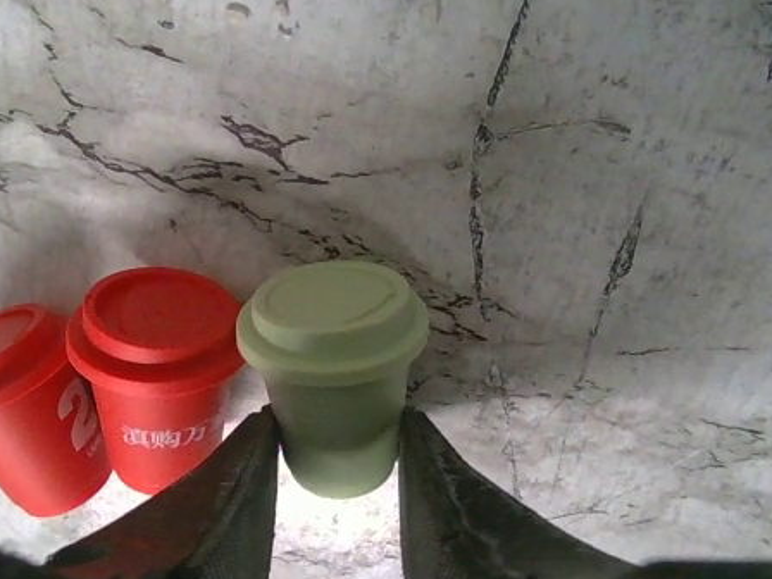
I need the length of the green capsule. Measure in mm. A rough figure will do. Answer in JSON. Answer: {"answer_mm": 48}
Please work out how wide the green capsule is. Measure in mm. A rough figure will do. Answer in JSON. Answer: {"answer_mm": 33}
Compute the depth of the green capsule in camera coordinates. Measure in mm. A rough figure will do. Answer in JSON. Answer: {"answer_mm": 118}
